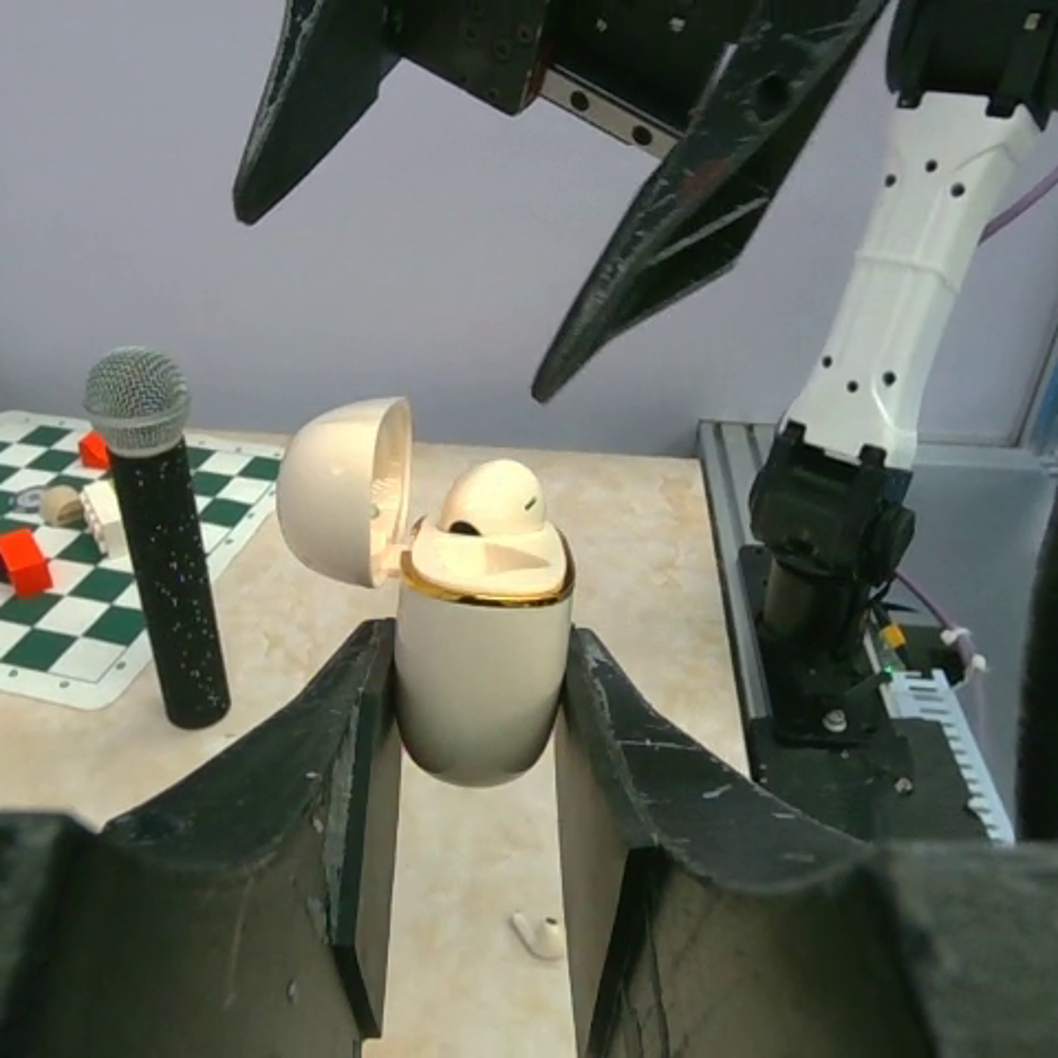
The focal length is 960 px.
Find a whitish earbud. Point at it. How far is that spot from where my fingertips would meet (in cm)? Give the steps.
Where the fingertips would meet: at (473, 653), depth ≈ 14.9 cm
Whitish earbud: at (494, 505), depth ≈ 12.1 cm
Ahead = object depth - fingertip depth = 12.1 - 14.9 = -2.8 cm
Right of the fingertips ≈ 0.3 cm
Down from the fingertips ≈ -2.2 cm
Straight-line distance = √(ahead² + right² + down²) = √((-2.8)² + 0.3² + (-2.2)²) = 3.6 cm
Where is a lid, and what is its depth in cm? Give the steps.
Pixel: (344, 479)
Edge pixels: (338, 579), (348, 405)
Span in pixels = √((348 - 338)² + (579 - 405)²) = 174 px
True span ≈ 2.2 cm
Depth = focal length × true span / span in pixels = 960 × 2.2 / 174 = 12.1 cm
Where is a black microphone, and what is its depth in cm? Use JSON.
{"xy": [137, 397], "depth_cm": 45.4}
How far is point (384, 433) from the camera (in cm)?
12.2
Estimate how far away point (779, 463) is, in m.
0.55
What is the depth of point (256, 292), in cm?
87.0
